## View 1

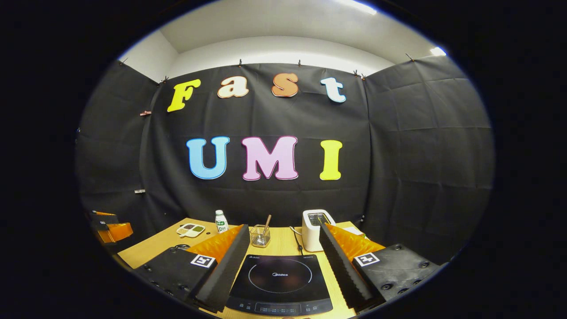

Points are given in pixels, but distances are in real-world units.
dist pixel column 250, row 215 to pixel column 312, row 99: 45.7 inches
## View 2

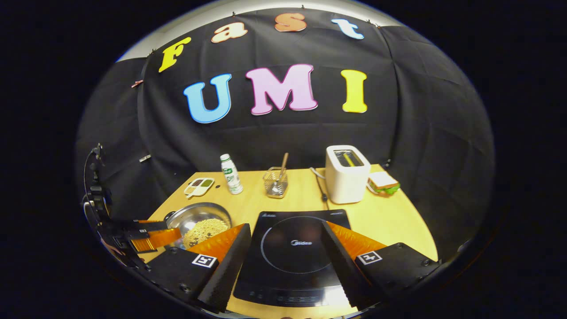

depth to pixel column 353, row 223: 15.2 inches
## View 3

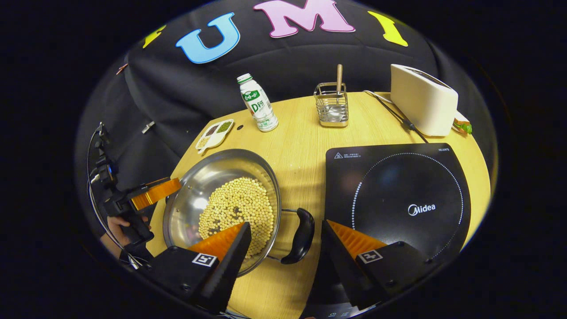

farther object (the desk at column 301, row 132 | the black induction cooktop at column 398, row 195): the desk
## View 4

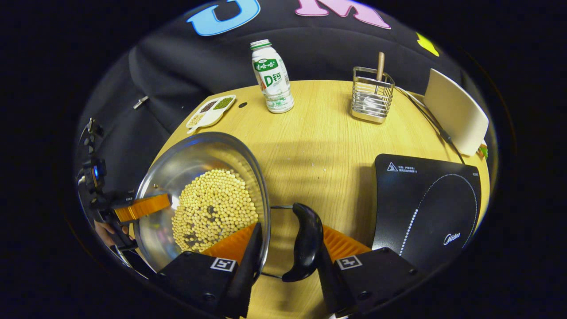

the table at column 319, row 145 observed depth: 9.5 inches
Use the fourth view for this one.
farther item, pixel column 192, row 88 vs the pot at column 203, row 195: pixel column 192, row 88
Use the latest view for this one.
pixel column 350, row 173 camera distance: 7.7 inches
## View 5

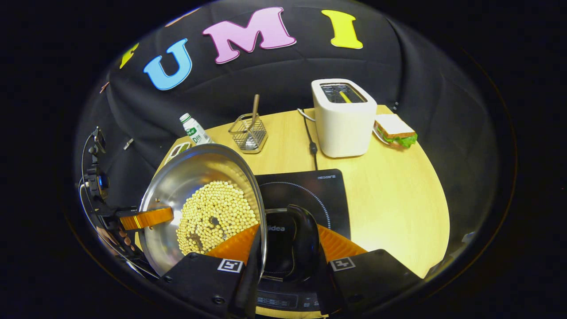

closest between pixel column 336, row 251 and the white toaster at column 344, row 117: pixel column 336, row 251
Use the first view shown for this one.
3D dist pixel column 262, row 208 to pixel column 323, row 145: 27.2 inches
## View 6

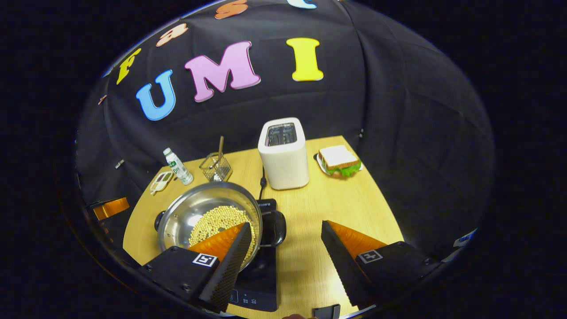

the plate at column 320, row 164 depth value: 18.6 inches
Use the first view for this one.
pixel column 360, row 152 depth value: 41.6 inches
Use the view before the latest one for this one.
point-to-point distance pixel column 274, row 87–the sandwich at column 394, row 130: 22.6 inches
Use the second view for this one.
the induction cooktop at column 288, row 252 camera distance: 11.1 inches
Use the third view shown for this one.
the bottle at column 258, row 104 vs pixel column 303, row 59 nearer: the bottle at column 258, row 104
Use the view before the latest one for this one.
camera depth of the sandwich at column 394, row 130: 11.5 inches
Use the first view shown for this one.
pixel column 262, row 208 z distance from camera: 38.3 inches
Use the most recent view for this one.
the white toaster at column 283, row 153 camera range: 13.3 inches
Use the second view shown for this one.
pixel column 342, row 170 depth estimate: 16.7 inches
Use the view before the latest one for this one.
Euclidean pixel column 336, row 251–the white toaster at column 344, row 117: 10.0 inches
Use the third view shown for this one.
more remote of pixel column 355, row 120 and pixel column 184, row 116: pixel column 184, row 116
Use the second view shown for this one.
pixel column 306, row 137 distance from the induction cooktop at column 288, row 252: 28.6 inches
